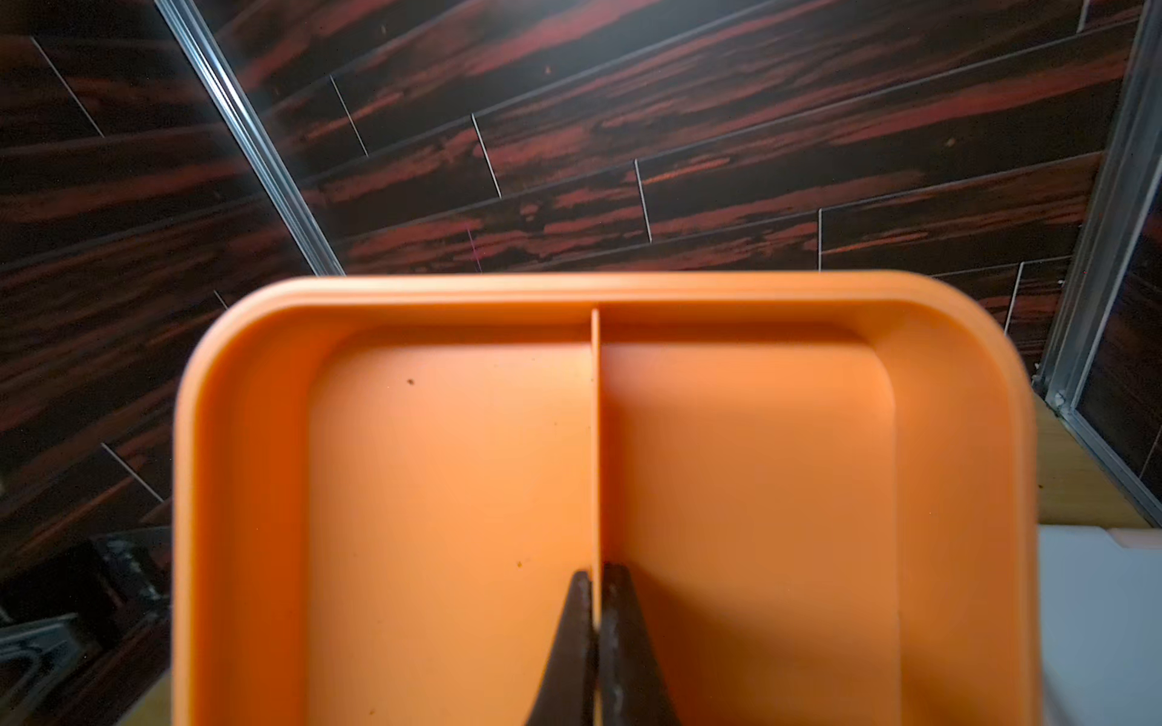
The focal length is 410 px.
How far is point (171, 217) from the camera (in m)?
0.641
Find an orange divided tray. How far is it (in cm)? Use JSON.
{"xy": [768, 437], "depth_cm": 10.3}
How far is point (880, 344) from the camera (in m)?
0.098
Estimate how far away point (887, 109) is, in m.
0.459
